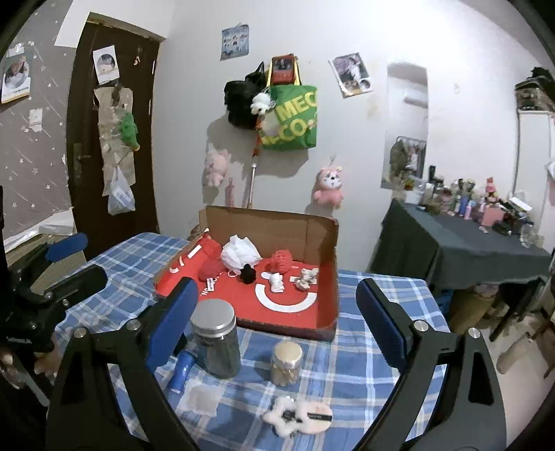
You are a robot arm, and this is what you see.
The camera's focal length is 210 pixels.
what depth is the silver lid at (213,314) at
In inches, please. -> It's about 9.1 inches away.
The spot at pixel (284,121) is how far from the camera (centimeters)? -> The camera is 104.9 centimeters from the spot at pixel (284,121).
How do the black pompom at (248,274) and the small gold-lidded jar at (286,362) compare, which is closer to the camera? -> It's the small gold-lidded jar.
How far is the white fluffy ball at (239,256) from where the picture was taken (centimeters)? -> Looks like 50.5 centimeters.
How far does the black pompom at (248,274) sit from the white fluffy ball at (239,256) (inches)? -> approx 2.2 inches
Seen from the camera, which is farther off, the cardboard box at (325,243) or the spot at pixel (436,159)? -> The more distant is the spot at pixel (436,159).
